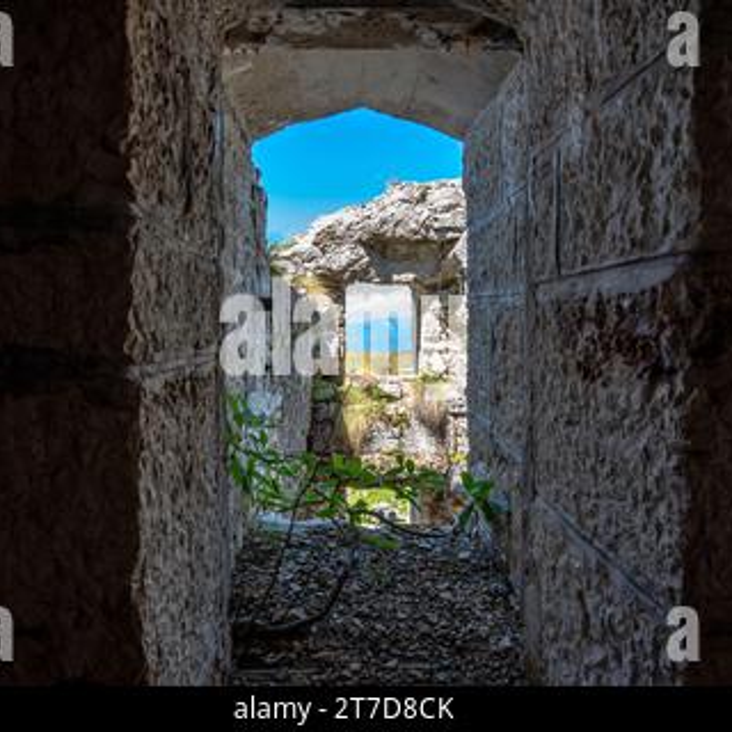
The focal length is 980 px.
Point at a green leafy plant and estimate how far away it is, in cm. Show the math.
Pixel: (319, 499)
Endpoints: (229, 465), (431, 534)
Size in pixels = sqrt((431 - 229)^2 + (534 - 465)^2) = 213 px
Physical size ≈ 56.3 cm
Distance from the camera = focal length * physical size / size in pixels = 980 * 56.3 / 213 = 259.0 cm
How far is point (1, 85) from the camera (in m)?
1.301
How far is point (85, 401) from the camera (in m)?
1.312
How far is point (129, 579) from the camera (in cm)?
131.9
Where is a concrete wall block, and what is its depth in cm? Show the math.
Pixel: (614, 422)
Endpoints: (598, 291), (657, 591)
Size in pixels = sqrt((657 - 598)^2 + (591 - 291)^2) = 306 px
Physical size ≈ 44.4 cm
Distance from the camera = focal length * physical size / size in pixels = 980 * 44.4 / 306 = 142.2 cm
